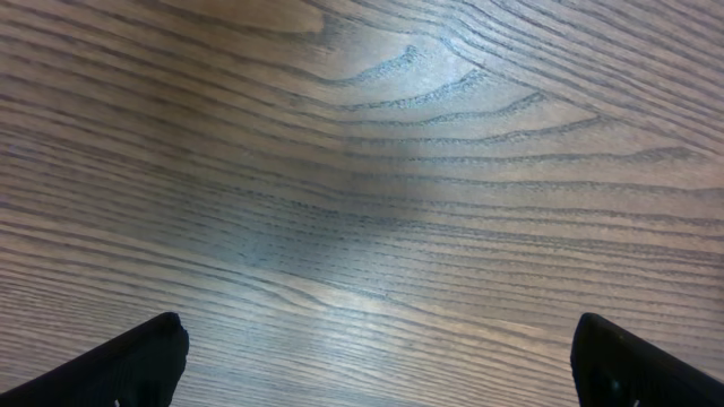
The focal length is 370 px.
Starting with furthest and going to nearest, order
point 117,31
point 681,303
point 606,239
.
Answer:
point 681,303, point 606,239, point 117,31

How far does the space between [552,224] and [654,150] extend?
0.191 feet

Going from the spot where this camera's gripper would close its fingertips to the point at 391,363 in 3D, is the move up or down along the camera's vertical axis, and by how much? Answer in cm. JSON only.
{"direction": "down", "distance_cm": 5.9}

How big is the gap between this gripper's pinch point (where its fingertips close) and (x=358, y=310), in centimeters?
10.6

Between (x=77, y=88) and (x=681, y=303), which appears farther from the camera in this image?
(x=681, y=303)

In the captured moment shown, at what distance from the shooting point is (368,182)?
6.77 inches

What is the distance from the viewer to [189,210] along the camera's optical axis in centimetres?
17.1

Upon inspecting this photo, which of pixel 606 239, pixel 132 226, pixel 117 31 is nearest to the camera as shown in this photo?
pixel 117 31

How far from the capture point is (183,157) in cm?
16.1

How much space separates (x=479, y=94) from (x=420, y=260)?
8.5 centimetres

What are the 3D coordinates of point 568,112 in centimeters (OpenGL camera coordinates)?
(9.4, 4.2, -16.6)

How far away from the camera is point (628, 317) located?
215 mm

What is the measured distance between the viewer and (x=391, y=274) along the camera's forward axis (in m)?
0.192

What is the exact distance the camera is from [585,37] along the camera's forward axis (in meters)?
0.155

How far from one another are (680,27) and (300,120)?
16.8cm

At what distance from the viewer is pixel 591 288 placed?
0.205 meters

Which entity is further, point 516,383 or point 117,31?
point 516,383

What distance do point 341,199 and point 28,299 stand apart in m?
0.164

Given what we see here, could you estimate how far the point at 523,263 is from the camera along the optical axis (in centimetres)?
19.5

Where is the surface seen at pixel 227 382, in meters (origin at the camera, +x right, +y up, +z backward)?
(-0.078, -0.103, -0.211)

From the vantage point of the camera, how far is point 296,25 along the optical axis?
5.71 inches

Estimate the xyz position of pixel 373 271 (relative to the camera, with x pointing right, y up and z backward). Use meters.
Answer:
(0.006, -0.035, -0.190)

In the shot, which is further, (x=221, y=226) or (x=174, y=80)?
(x=221, y=226)

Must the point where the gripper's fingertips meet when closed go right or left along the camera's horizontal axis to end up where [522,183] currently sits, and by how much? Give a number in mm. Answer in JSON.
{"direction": "right", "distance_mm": 78}

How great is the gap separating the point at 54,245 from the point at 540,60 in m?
0.237

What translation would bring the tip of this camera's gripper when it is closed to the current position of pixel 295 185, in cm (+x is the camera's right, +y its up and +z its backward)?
(-3.0, 4.2, -7.5)
